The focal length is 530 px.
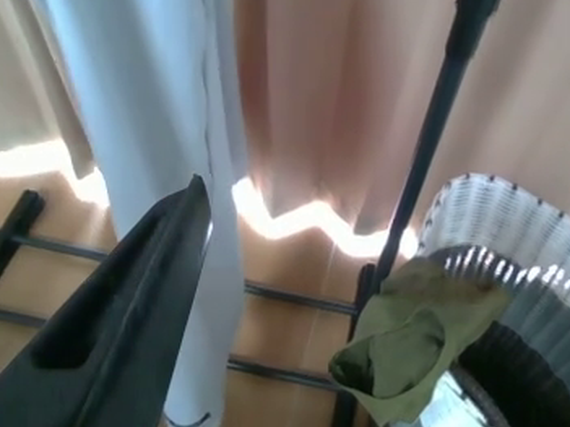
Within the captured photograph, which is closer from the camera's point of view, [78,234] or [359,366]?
[359,366]

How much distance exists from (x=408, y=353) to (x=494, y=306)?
10.1cm

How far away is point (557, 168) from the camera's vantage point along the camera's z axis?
86.7 cm

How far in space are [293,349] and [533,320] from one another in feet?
1.429

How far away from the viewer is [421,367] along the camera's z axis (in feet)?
1.701

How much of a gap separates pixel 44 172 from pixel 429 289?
0.917 meters

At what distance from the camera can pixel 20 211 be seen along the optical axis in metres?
1.100

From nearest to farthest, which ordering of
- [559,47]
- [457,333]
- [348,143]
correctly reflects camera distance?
[457,333] → [559,47] → [348,143]

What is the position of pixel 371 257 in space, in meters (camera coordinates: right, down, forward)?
(0.190, 0.095, 1.121)

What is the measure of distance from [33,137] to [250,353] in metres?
0.602

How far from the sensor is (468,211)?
2.437ft

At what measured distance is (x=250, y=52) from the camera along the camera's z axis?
840mm

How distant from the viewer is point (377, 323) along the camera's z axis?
0.552 m

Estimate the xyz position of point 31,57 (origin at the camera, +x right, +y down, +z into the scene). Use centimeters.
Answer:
(-40.3, -25.2, 93.0)

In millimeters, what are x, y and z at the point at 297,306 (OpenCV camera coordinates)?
(31, 181, 1034)

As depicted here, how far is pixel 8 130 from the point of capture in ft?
3.643

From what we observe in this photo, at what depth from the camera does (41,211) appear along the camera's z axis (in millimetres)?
1124

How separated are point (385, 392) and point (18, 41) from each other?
2.586ft

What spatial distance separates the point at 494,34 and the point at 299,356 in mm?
641

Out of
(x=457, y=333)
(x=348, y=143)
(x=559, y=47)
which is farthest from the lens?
(x=348, y=143)

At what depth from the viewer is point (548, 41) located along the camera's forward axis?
696 millimetres

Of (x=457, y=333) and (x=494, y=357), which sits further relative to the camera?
(x=494, y=357)
